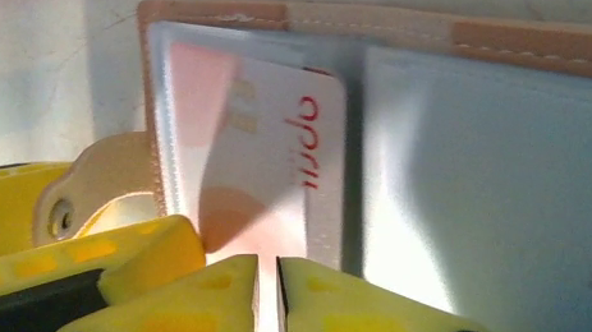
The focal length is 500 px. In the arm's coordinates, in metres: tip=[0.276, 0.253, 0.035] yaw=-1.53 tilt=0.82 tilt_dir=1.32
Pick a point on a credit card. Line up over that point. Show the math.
Credit card: pixel (261, 155)
Where the gripper would land: (321, 250)
Error right in the picture ≈ -0.015 m
Error up in the picture ≈ 0.017 m
Picture right, in the arm's axes = (cos(yaw), sin(yaw)) = (cos(-1.53), sin(-1.53)) = (0.041, -0.999)
Picture up, in the arm's axes = (-sin(yaw), cos(yaw)) = (0.999, 0.041)
Move = error right · picture right + error up · picture up = -0.015 · (0.041, -0.999) + 0.017 · (0.999, 0.041) = (0.016, 0.016) m
New position = tip + move = (0.276, 0.253) + (0.016, 0.016) = (0.292, 0.269) m
Distance to move = √(0.016² + 0.016²) = 0.023 m
Lined up before moving (within 0.02 m)? 0.023 ≥ 0.02, so no
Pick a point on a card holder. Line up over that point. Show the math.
Card holder: pixel (523, 46)
Where the gripper would land: (321, 250)
Error right in the picture ≈ 0.032 m
Error up in the picture ≈ 0.044 m
Picture right, in the arm's axes = (cos(yaw), sin(yaw)) = (cos(-1.53), sin(-1.53)) = (0.041, -0.999)
Picture up, in the arm's axes = (-sin(yaw), cos(yaw)) = (0.999, 0.041)
Move = error right · picture right + error up · picture up = 0.032 · (0.041, -0.999) + 0.044 · (0.999, 0.041) = (0.045, -0.030) m
New position = tip + move = (0.276, 0.253) + (0.045, -0.030) = (0.321, 0.223) m
Distance to move = √(0.045² + (-0.030)²) = 0.054 m
Lined up before moving (within 0.02 m)? 0.054 ≥ 0.02, so no
